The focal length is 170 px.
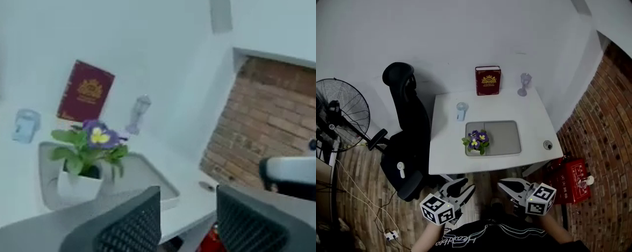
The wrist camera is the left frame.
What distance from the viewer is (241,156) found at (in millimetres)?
949

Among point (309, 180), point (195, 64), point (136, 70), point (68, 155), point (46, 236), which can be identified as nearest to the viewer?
point (46, 236)

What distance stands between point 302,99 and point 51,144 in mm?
1079

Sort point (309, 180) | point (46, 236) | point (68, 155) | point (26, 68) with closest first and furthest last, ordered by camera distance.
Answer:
point (46, 236) < point (309, 180) < point (68, 155) < point (26, 68)

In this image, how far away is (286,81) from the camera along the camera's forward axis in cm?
79.7

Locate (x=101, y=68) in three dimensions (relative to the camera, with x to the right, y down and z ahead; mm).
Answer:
(-232, -229, 677)

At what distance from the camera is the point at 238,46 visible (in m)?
0.877

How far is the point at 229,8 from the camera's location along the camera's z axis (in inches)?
30.54

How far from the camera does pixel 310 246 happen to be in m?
0.044

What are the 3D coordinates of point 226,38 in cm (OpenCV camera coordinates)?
(39.1, -50.1, 87.5)

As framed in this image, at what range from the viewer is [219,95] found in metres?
0.999

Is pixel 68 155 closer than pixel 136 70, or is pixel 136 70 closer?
pixel 68 155

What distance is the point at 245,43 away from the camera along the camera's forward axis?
0.845 meters

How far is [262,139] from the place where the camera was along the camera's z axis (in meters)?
0.874

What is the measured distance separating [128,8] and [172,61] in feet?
1.126

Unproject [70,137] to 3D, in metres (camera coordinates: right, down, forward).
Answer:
(-0.133, 0.020, 0.261)

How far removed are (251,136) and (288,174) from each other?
2.905 ft

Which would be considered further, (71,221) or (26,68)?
(26,68)

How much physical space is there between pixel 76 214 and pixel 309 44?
101.9cm

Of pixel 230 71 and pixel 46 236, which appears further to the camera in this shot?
pixel 230 71

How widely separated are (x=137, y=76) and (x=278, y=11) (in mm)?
861

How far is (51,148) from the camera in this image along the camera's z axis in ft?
1.290

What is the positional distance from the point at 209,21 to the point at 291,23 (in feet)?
1.528
